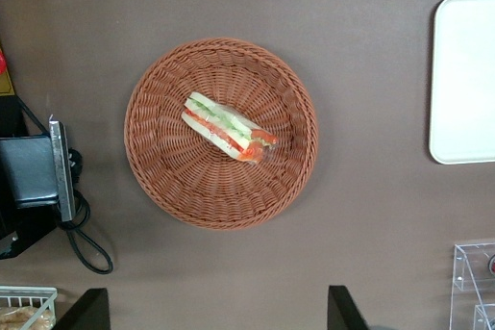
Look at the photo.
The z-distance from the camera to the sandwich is 51.1 centimetres.
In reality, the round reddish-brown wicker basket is 29.2 centimetres wide.
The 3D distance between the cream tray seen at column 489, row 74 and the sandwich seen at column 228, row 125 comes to 42.8 centimetres.
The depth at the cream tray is 59.5 centimetres.
